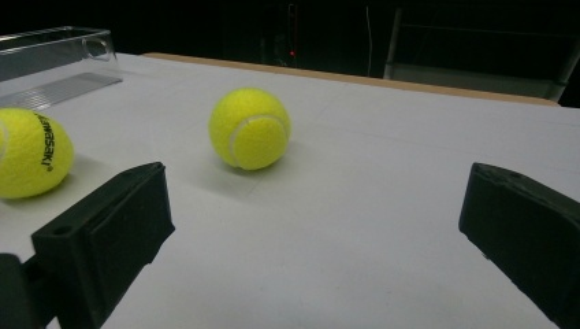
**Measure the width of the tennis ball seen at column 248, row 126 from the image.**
~2.5 in

